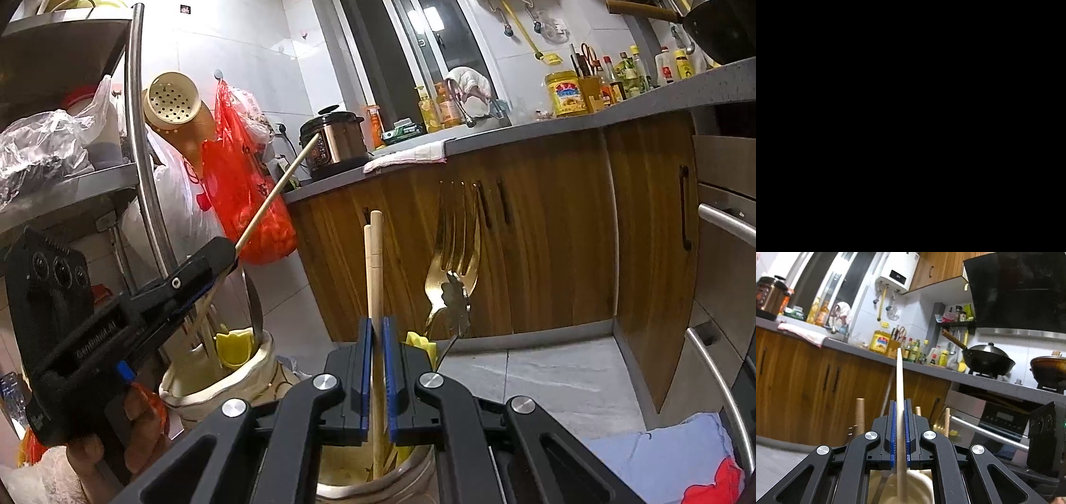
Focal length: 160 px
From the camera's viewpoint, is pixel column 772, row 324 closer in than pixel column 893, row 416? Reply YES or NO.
NO.

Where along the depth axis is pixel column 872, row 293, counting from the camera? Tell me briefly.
Pixel column 872, row 293 sits 1.38 m from the camera.

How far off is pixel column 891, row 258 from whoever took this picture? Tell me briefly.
Pixel column 891, row 258 has a depth from the camera of 1.24 m.

